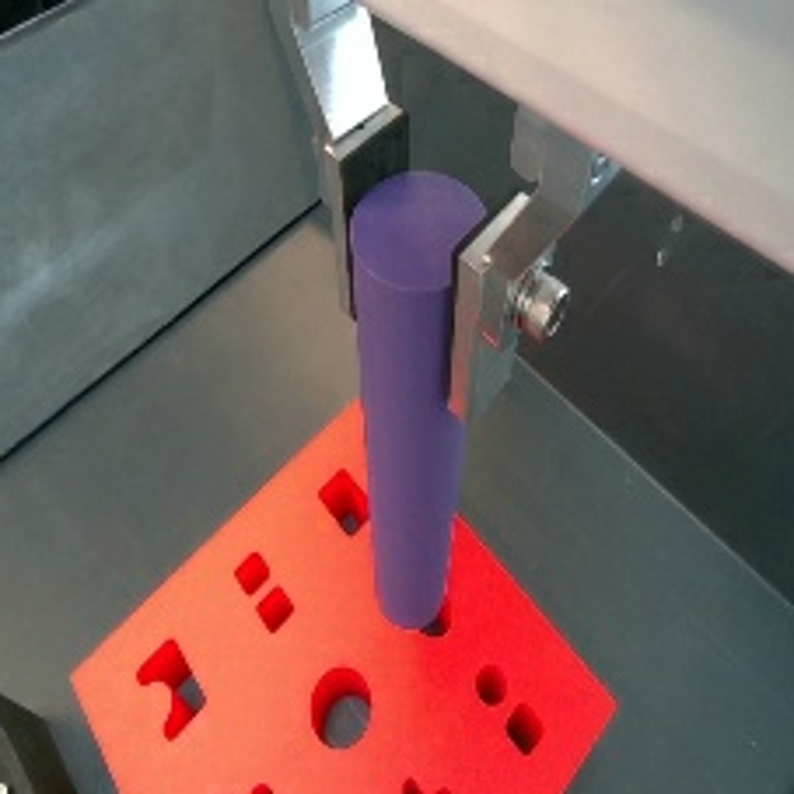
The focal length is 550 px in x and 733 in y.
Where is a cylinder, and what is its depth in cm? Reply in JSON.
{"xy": [403, 421], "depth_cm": 14.2}
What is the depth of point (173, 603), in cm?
34.3
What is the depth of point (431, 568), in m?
0.20
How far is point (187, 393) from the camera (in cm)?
47.3
